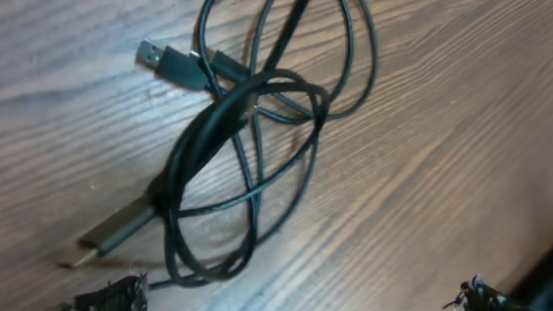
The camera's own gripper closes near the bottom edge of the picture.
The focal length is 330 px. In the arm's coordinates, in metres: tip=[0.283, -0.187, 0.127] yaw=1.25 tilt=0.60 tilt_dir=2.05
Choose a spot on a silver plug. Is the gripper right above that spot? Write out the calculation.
Silver plug: pixel (162, 60)
Going straight down, the gripper lands at: (219, 222)
Gap right in the image ≈ -0.034 m
Gap up in the image ≈ 0.102 m
Image right, in the arm's axes = (cos(yaw), sin(yaw)) = (cos(1.25), sin(1.25)) = (0.315, 0.949)
Image up, in the arm's axes = (-sin(yaw), cos(yaw)) = (-0.949, 0.315)
Move = gap right · image right + gap up · image up = -0.034 · (0.315, 0.949) + 0.102 · (-0.949, 0.315) = (-0.108, 0.000) m
Goal = tip + move = (0.283, -0.187) + (-0.108, 0.000) = (0.175, -0.187) m
Distance to move = √((-0.108)² + 0.000²) = 0.108 m
Lined up (within 0.02 m)? 0.108 ≥ 0.02, so no
